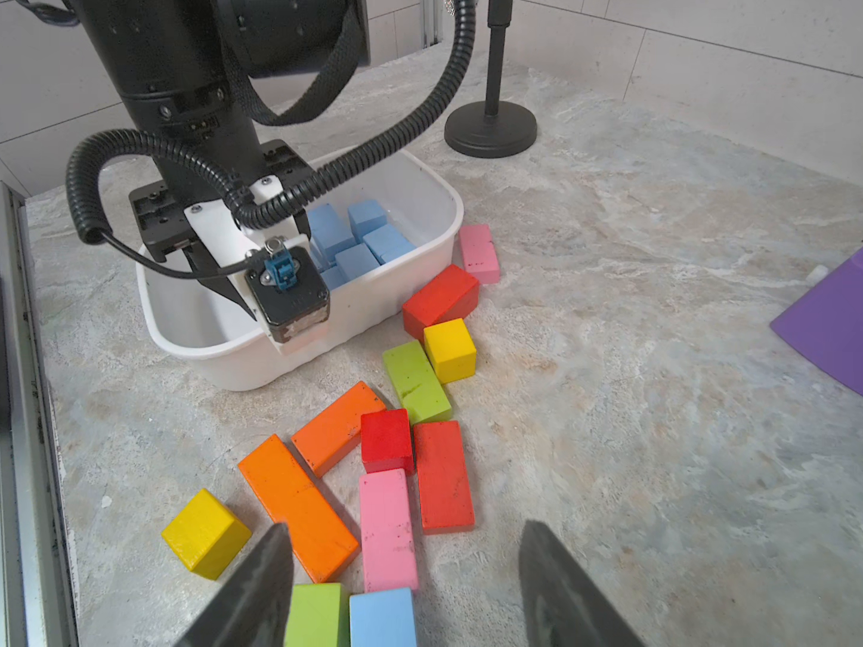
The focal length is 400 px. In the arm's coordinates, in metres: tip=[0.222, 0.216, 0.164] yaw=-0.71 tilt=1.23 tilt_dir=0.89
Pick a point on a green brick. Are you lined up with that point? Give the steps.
Green brick: pixel (420, 392)
Going straight down, the gripper lands at: (427, 639)
Offset right in the picture: about -0.001 m
Offset up in the picture: about 0.126 m
Picture right, in the arm's axes = (cos(yaw), sin(yaw)) = (cos(-0.71), sin(-0.71)) = (0.758, -0.652)
Picture up, in the arm's axes = (-sin(yaw), cos(yaw)) = (0.652, 0.758)
Move = offset right * picture right + offset up * picture up = -0.001 * (0.758, -0.652) + 0.126 * (0.652, 0.758) = (0.081, 0.096) m
Goal = tip + move = (0.222, 0.216) + (0.081, 0.096) = (0.303, 0.312) m
Length of the move = sqrt(0.081^2 + 0.096^2) = 0.126 m
Lined up (within 0.02 m)? 0.126 >= 0.02, so no
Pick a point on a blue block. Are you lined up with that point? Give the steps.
Blue block: pixel (380, 613)
Going straight down, the gripper lands at: (427, 639)
Offset right in the picture: about -0.021 m
Offset up in the picture: about 0.007 m
Picture right, in the arm's axes = (cos(yaw), sin(yaw)) = (cos(-0.71), sin(-0.71)) = (0.758, -0.652)
Picture up, in the arm's axes = (-sin(yaw), cos(yaw)) = (0.652, 0.758)
Move = offset right * picture right + offset up * picture up = -0.021 * (0.758, -0.652) + 0.007 * (0.652, 0.758) = (-0.011, 0.019) m
Goal = tip + move = (0.222, 0.216) + (-0.011, 0.019) = (0.211, 0.235) m
Length of the move = sqrt((-0.011)^2 + 0.019^2) = 0.022 m
Lined up (within 0.02 m)? 0.022 >= 0.02, so no
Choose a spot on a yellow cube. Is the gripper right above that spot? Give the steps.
Yellow cube: pixel (205, 536)
Going straight down, the gripper lands at: (427, 639)
Offset right in the picture: about -0.120 m
Offset up in the picture: about 0.040 m
Picture right, in the arm's axes = (cos(yaw), sin(yaw)) = (cos(-0.71), sin(-0.71)) = (0.758, -0.652)
Picture up, in the arm's axes = (-sin(yaw), cos(yaw)) = (0.652, 0.758)
Move = offset right * picture right + offset up * picture up = -0.120 * (0.758, -0.652) + 0.040 * (0.652, 0.758) = (-0.065, 0.109) m
Goal = tip + move = (0.222, 0.216) + (-0.065, 0.109) = (0.157, 0.325) m
Length of the move = sqrt((-0.065)^2 + 0.109^2) = 0.127 m
Lined up (within 0.02 m)? 0.127 >= 0.02, so no
